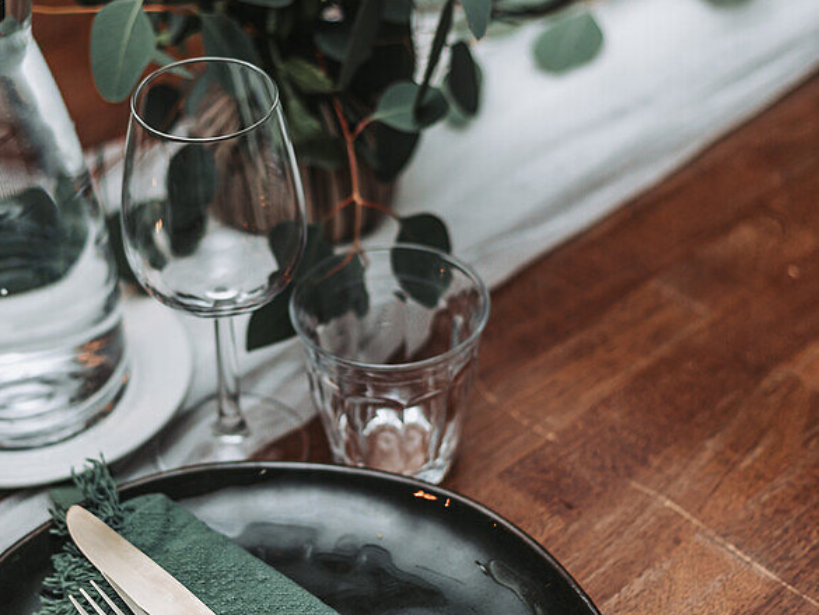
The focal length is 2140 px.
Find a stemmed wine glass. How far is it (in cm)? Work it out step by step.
Position in the image: (214, 226)
Endpoints: (202, 59), (230, 460)
Size in pixels = sqrt((230 - 202)^2 + (460 - 59)^2) = 402 px
True size ≈ 17.0 cm
Depth = focal length * true size / size in pixels = 2140 * 17.0 / 402 = 90.5 cm
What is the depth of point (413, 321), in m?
0.982
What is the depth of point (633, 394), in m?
1.003
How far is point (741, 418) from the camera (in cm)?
98.6
